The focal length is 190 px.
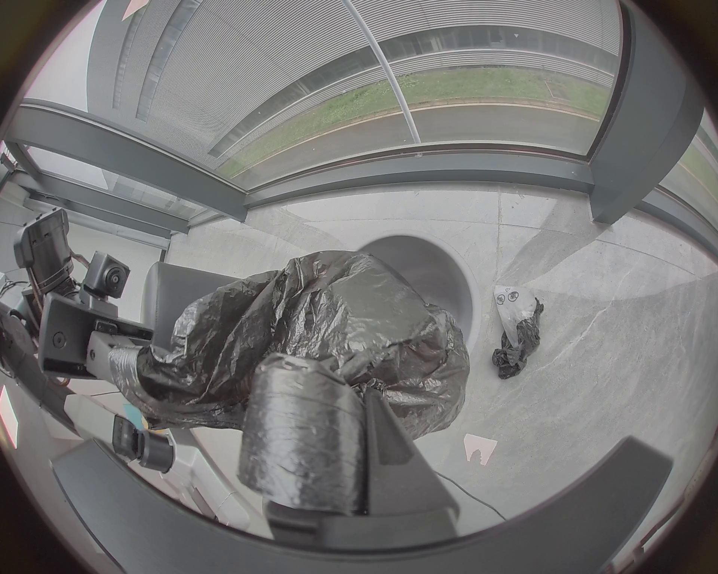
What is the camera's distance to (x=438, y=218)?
0.46 meters

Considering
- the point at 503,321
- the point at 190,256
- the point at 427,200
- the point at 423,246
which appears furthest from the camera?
the point at 190,256

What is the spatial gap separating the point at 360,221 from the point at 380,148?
0.770 ft

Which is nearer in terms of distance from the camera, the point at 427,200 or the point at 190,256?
the point at 427,200

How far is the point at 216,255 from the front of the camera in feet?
3.49

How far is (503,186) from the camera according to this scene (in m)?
0.38

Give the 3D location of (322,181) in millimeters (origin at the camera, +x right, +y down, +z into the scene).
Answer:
(-126, -371, 615)

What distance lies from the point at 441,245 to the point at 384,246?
0.292 feet

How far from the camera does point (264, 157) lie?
0.60 meters

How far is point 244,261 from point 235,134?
56.9cm

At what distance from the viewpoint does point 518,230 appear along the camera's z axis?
363mm

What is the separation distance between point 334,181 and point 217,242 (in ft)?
3.25

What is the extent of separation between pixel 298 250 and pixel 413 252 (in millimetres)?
514

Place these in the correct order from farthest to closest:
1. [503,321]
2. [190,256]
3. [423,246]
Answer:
[190,256], [503,321], [423,246]

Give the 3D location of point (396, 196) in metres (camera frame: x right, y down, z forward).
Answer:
(0.111, -0.267, 0.525)

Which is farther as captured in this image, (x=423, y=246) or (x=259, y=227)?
(x=259, y=227)

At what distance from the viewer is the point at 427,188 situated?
481 millimetres

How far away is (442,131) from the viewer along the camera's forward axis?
0.38 meters

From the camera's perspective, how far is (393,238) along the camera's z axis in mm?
275

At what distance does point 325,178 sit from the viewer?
1.998 ft

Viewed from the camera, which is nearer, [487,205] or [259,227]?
[487,205]

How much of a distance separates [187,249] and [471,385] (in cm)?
230.1

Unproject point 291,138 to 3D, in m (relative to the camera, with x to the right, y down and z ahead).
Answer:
(-0.213, -0.472, 0.496)
